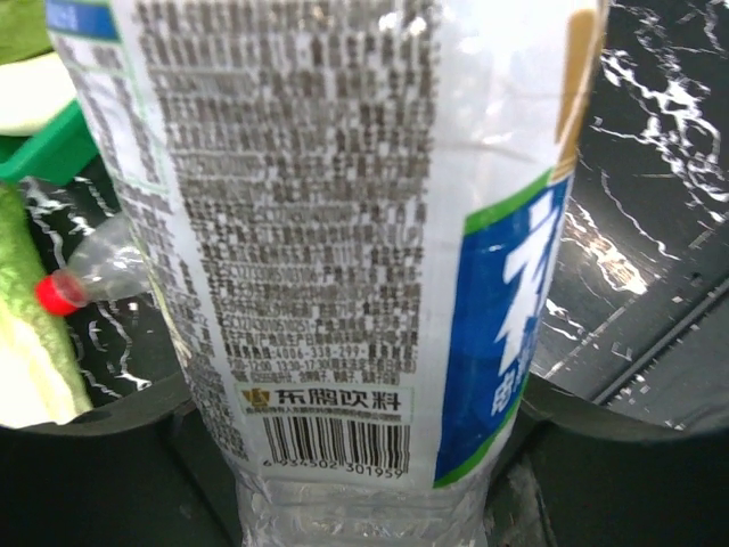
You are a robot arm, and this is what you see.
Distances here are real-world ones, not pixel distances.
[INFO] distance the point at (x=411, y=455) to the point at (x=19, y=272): 37 centimetres
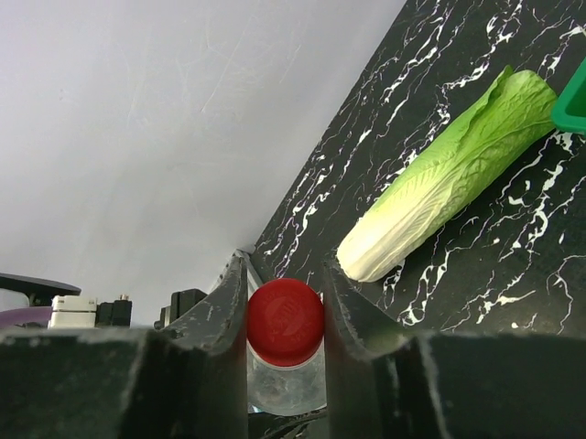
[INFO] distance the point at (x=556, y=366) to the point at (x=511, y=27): 57 centimetres
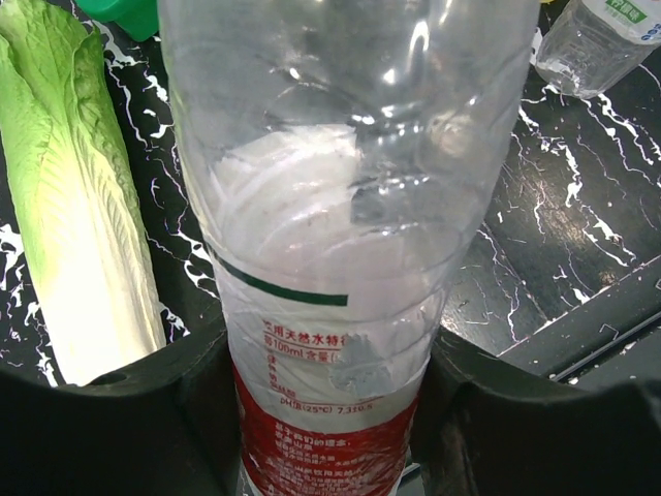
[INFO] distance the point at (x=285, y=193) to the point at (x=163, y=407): 4 centimetres
